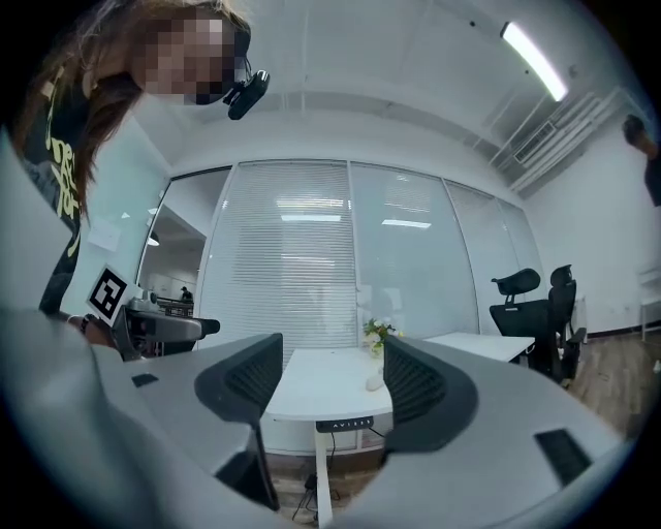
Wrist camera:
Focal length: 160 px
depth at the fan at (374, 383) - 38.7 cm
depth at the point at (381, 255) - 110.0 cm
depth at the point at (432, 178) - 142.5 cm
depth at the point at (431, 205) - 129.7 cm
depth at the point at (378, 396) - 34.4 cm
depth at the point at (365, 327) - 78.9 cm
